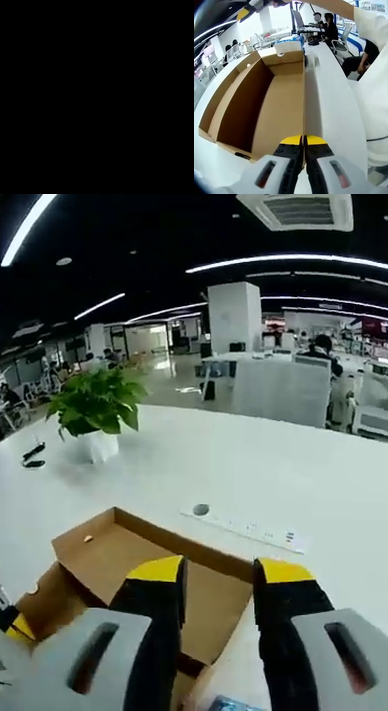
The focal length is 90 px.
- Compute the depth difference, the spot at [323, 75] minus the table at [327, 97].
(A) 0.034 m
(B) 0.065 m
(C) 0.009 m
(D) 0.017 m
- B
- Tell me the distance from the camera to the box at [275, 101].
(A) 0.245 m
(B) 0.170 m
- A
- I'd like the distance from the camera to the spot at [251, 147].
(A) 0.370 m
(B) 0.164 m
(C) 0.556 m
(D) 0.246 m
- B
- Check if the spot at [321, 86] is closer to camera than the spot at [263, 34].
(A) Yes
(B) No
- A
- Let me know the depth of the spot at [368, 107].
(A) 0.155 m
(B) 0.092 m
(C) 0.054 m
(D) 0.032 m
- A
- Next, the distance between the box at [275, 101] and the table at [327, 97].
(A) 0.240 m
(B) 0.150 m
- B
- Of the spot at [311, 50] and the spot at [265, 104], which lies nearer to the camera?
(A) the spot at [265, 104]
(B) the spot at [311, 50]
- A
